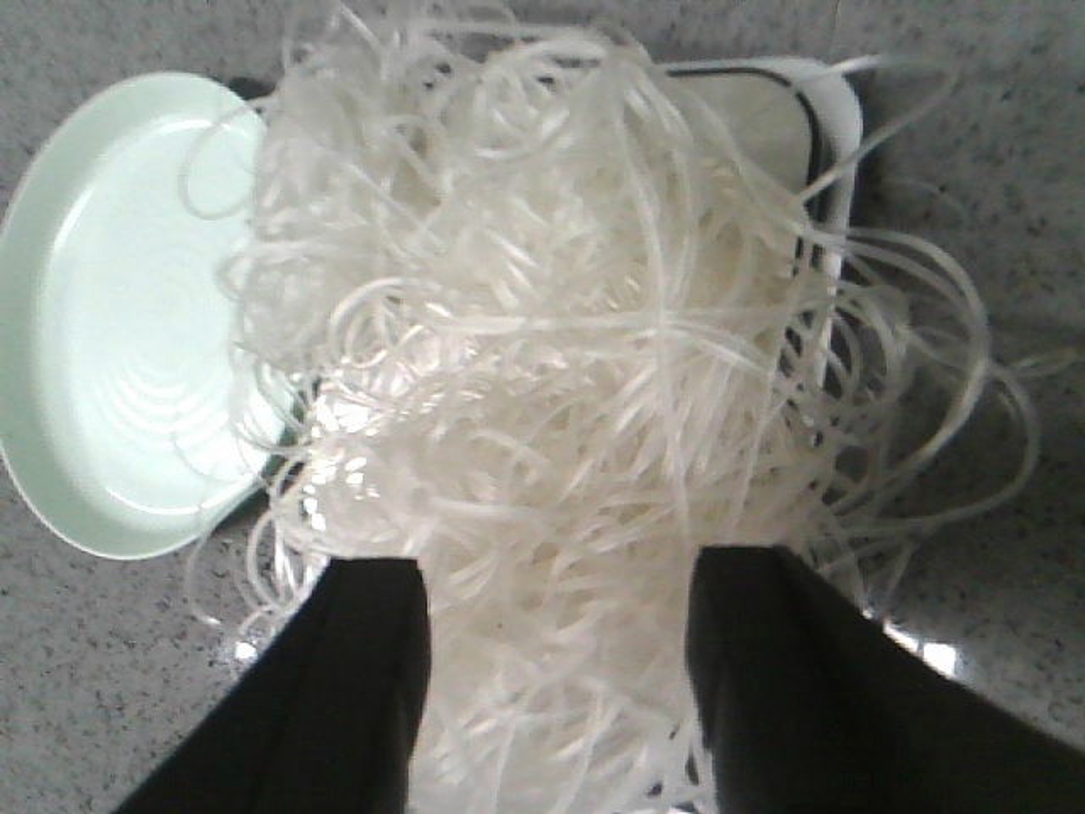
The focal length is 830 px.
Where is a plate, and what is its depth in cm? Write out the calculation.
Pixel: (126, 457)
Edge pixels: (129, 80), (134, 557)
Size in pixels = sqrt((134 - 129)^2 + (557 - 80)^2) = 477 px
True size: about 18.3 cm
Distance = focal length * true size / size in pixels = 830 * 18.3 / 477 = 31.8 cm
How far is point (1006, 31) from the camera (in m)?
0.209
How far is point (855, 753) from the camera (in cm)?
7.3
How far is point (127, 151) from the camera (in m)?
0.346
